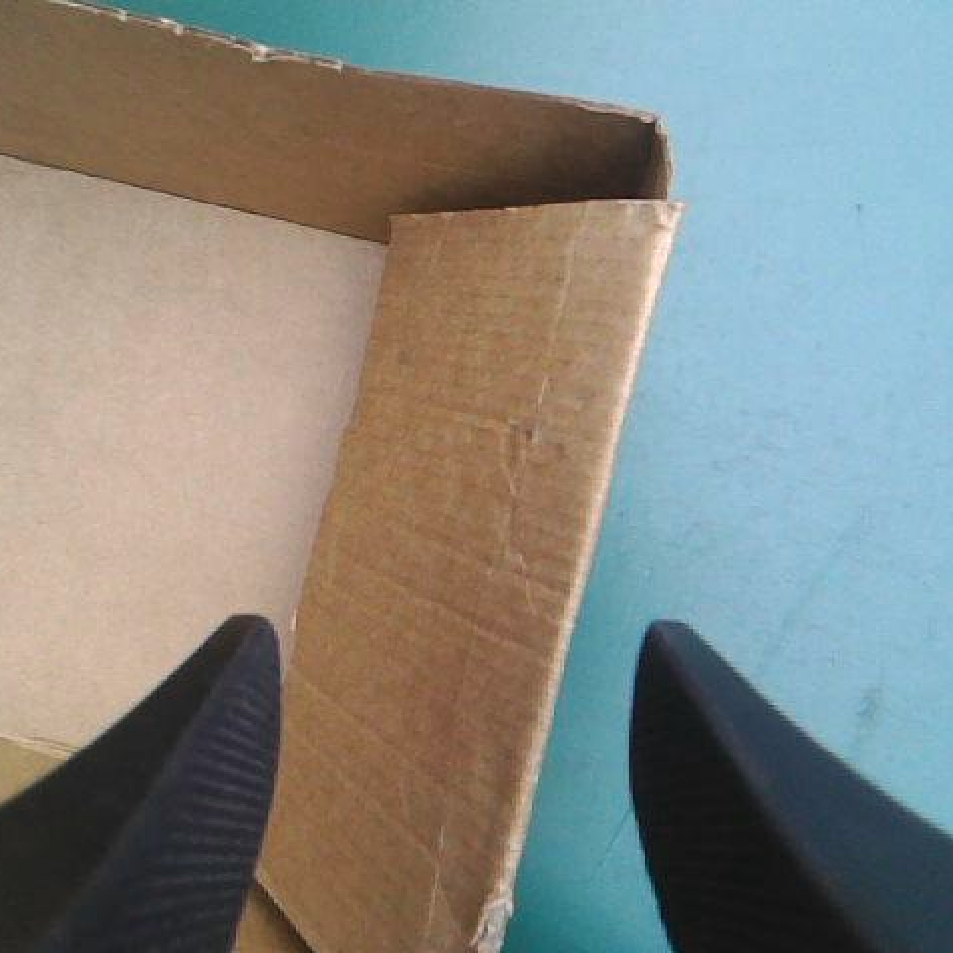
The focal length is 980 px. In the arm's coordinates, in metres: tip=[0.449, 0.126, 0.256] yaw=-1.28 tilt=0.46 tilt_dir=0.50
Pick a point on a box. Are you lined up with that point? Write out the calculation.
Box: pixel (205, 326)
Spot straight below the gripper: (503, 591)
Gap right in the picture ≈ -0.094 m
Gap up in the picture ≈ 0.078 m
Picture right, in the arm's axes = (cos(yaw), sin(yaw)) = (cos(-1.28), sin(-1.28)) = (0.287, -0.958)
Picture up, in the arm's axes = (-sin(yaw), cos(yaw)) = (0.958, 0.287)
Move = gap right × picture right + gap up × picture up = -0.094 × (0.287, -0.958) + 0.078 × (0.958, 0.287) = (0.048, 0.112) m
New position = tip + move = (0.449, 0.126) + (0.048, 0.112) = (0.497, 0.238) m
Distance to move = √(0.048² + 0.112²) = 0.122 m
Lined up (within 0.02 m)? 0.122 ≥ 0.02, so no
